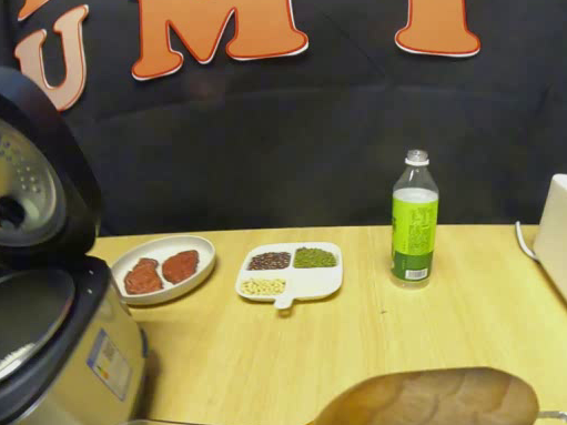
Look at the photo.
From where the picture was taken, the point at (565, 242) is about 36cm away.
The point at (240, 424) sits 27cm from the camera.
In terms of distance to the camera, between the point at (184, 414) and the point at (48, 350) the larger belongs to the point at (184, 414).
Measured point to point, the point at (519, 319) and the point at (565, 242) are 14cm apart.
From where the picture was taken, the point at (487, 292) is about 41cm away.
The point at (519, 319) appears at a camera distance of 34cm.
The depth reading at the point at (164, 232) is 80cm.
